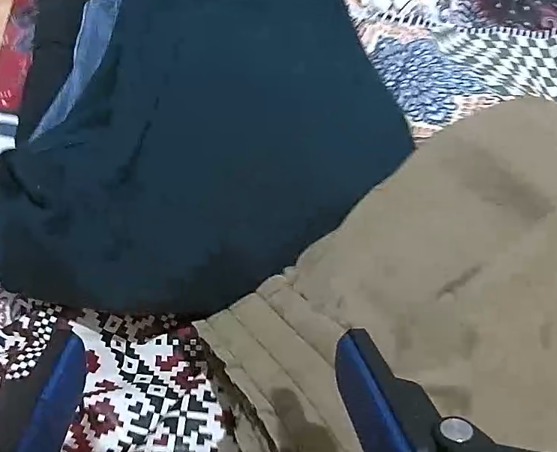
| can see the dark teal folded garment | yes |
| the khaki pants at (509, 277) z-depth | 7.5 inches |
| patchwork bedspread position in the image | (164, 428) |
